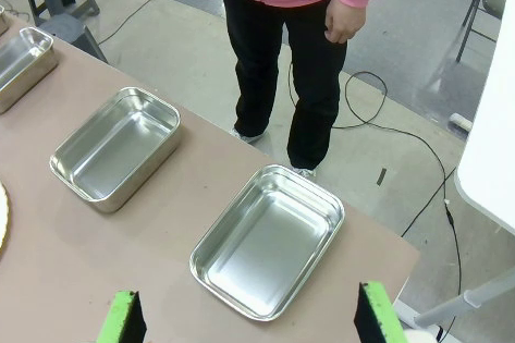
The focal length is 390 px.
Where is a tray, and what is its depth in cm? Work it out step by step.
Location: (261, 250)
Edge pixels: (225, 300), (308, 181)
Size in pixels = √((308 − 225)² + (300 − 181)²) = 145 px
True size ≈ 18.6 cm
Distance = focal length × true size / size in pixels = 390 × 18.6 / 145 = 50.0 cm
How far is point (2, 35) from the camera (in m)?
0.782
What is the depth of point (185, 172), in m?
0.574
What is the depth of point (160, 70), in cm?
197.4
